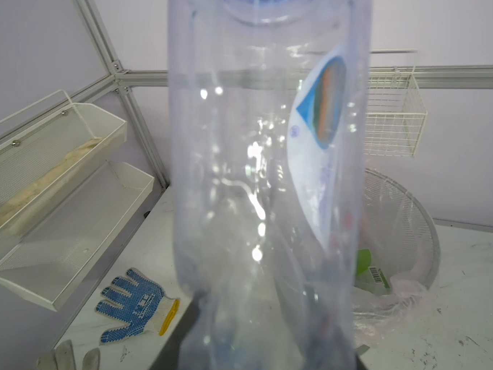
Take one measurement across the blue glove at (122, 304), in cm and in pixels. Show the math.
Real span: about 18.8 cm
Edge pixels: (95, 309), (169, 298)
Span in the image = sqrt((169 - 95)^2 + (309 - 298)^2) = 75 px
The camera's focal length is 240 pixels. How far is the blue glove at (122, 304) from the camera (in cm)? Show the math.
Distance from the camera = focal length * real span / span in the image = 240 * 18.8 / 75 = 60.2 cm
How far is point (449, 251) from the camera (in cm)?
61.0
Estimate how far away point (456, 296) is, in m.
0.537
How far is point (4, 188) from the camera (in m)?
0.476
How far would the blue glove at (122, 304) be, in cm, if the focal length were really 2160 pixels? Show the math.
Distance from the camera = focal length * real span / span in the image = 2160 * 18.8 / 75 = 541.4 cm
